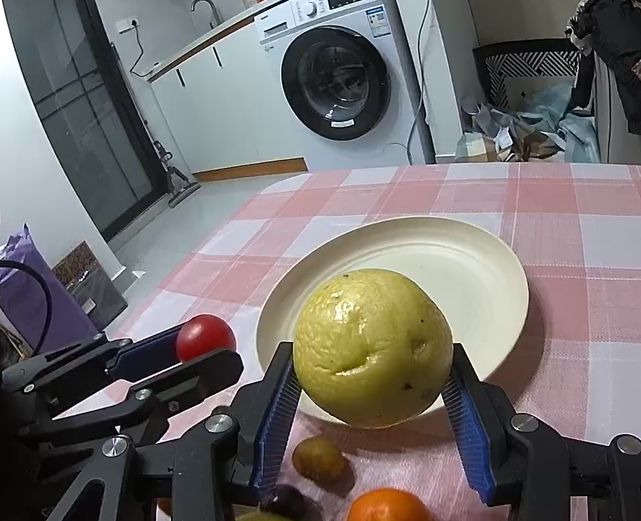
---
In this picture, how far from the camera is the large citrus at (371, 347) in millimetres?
89 millimeters.

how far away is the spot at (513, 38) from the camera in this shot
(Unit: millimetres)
1704 millimeters.

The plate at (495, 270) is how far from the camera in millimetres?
252 millimeters.

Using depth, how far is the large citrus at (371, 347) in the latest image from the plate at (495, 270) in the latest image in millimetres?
202 millimeters.

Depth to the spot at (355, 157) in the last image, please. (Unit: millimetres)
1827 millimeters.

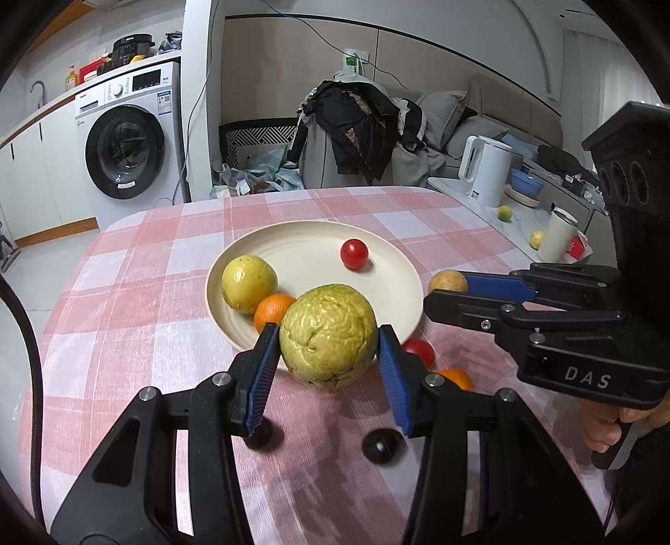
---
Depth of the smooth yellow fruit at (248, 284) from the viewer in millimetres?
231 millimeters.

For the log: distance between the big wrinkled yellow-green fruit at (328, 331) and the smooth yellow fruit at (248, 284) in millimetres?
144 millimeters.

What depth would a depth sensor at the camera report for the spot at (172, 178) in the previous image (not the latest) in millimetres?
2772 millimeters.

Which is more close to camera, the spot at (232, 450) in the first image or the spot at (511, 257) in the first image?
The spot at (232, 450) in the first image.

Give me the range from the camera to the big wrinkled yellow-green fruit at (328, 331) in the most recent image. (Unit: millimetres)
108 millimeters.

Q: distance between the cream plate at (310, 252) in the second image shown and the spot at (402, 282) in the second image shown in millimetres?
128 millimeters.

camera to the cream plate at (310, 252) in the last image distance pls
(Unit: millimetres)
347 millimeters.

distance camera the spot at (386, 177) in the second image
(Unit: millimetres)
1437 millimeters.

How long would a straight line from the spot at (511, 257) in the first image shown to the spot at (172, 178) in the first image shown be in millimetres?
2953 millimeters.

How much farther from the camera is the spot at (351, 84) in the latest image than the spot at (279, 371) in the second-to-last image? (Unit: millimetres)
1126 millimeters.

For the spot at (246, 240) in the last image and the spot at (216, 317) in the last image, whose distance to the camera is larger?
The spot at (246, 240) in the last image.

